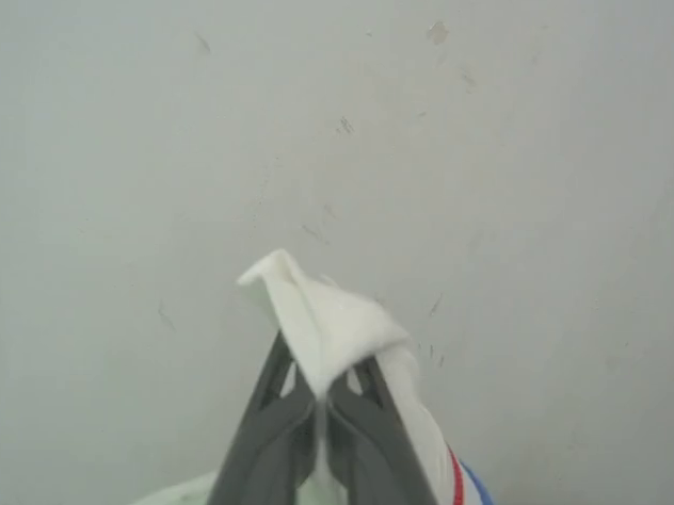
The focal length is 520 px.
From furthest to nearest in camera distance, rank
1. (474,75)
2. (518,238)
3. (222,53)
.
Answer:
(518,238)
(474,75)
(222,53)

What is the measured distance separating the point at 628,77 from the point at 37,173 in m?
0.495

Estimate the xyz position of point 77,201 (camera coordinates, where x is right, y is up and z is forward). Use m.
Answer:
(-0.194, 0.037, 0.393)

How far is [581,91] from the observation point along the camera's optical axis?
1.521ft

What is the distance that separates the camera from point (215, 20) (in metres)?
0.365

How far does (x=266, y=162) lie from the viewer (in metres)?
0.416

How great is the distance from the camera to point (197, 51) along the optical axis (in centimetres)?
37.1

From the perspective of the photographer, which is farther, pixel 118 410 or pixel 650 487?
pixel 650 487

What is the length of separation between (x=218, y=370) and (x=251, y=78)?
0.259m

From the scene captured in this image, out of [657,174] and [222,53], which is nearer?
[222,53]

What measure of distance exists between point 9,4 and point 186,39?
0.362 feet

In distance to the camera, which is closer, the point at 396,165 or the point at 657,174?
the point at 396,165

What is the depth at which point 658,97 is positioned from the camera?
1.589 feet

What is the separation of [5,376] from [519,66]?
1.641 ft

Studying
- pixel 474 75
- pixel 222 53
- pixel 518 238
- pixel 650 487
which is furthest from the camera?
pixel 650 487

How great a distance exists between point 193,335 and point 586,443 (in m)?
0.508

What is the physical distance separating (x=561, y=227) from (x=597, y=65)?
15.1cm

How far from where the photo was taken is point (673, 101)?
19.31 inches

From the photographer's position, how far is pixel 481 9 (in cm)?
41.2

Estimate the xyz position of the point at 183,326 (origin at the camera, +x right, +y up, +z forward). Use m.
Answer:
(-0.133, -0.065, 0.458)

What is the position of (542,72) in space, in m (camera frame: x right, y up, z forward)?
(0.174, 0.152, 0.447)

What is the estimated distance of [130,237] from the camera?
415mm

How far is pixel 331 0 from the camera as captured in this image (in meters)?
0.379
